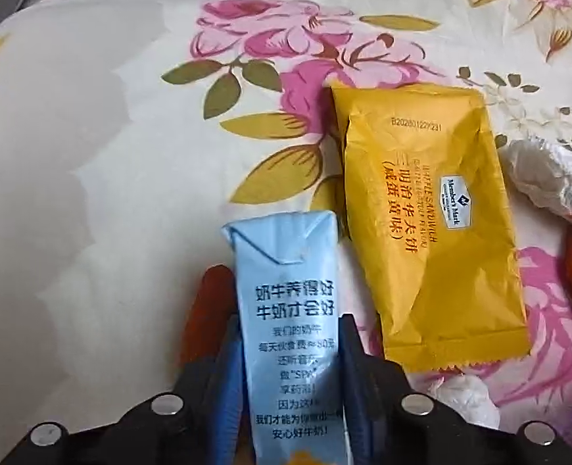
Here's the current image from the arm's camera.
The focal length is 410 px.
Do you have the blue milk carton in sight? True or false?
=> true
